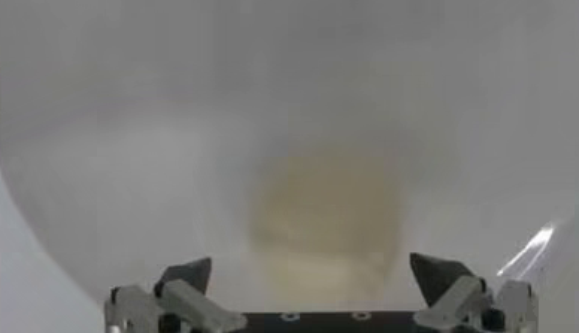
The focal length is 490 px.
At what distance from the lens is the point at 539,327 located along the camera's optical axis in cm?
30.4

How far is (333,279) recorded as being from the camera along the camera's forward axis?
0.878 feet

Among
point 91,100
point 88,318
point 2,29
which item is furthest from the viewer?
point 88,318

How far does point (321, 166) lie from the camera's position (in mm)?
259

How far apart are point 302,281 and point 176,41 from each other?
0.456 feet

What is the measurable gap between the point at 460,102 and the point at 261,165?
114 millimetres

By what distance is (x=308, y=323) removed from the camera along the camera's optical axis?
0.165 m

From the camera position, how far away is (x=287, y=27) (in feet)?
0.800

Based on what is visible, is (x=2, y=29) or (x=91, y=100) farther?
(x=91, y=100)

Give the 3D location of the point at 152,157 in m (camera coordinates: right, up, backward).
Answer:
(-0.067, 0.004, -0.240)

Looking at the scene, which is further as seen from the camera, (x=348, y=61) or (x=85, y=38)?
(x=348, y=61)

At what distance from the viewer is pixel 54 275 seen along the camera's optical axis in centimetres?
24.4

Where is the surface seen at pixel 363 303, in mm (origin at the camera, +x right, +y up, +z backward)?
(41, -76, -273)

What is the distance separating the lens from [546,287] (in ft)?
0.981

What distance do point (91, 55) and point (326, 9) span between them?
11.5cm

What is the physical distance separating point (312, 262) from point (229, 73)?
10.8cm

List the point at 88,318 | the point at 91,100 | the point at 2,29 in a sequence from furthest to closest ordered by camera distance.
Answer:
the point at 88,318 > the point at 91,100 > the point at 2,29

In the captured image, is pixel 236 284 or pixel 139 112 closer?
pixel 139 112

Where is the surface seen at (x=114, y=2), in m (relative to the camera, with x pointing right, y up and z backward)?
(-0.080, 0.075, -0.222)

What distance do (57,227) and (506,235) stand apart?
241 mm

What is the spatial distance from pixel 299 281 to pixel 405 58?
131 millimetres

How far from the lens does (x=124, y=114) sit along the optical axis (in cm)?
23.4

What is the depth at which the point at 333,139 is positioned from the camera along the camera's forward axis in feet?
0.846
